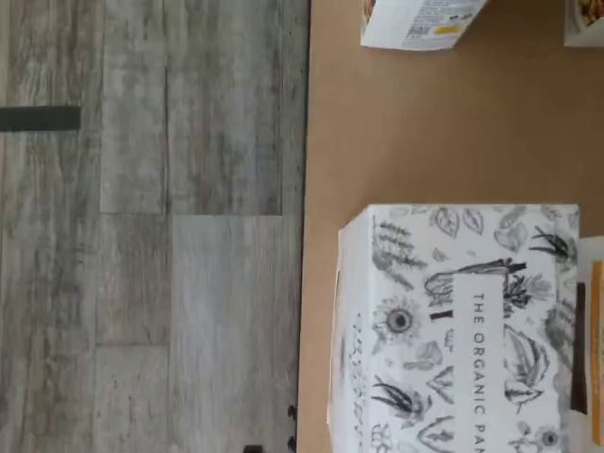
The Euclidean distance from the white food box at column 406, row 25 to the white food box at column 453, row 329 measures 20.6 cm.
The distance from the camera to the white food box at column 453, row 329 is 16.7 cm.
